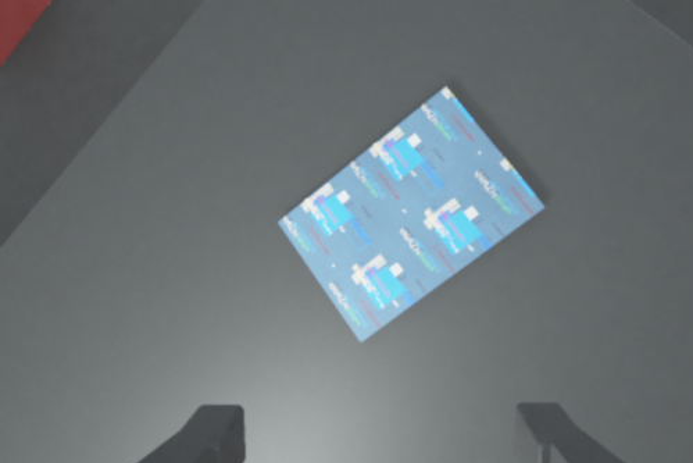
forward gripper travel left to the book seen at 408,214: 26.6 centimetres
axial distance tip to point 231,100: 33.2 centimetres
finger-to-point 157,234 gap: 40.7 centimetres
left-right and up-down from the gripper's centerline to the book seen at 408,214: 2.6 centimetres to the right / 3.0 centimetres up
